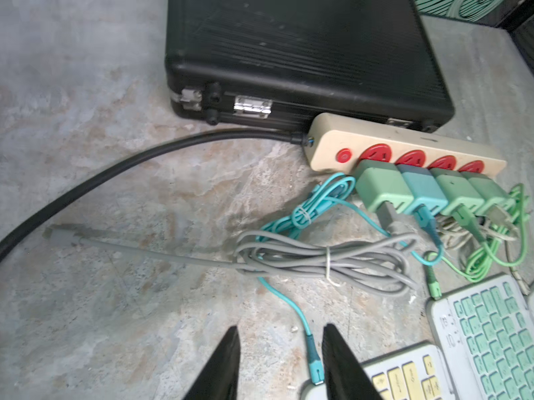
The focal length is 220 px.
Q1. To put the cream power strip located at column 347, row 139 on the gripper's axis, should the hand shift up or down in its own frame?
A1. up

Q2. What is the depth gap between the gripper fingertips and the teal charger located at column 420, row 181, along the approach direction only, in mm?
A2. 149

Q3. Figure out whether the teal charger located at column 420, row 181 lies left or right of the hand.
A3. right

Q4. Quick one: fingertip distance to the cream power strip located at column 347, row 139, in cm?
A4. 17.0

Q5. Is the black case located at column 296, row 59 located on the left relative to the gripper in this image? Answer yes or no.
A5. No

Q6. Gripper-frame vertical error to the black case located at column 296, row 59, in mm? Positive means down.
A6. -106

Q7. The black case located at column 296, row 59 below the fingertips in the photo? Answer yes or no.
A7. No

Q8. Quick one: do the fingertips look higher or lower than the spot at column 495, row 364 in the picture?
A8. Higher

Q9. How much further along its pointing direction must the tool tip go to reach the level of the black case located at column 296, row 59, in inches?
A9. 6.6

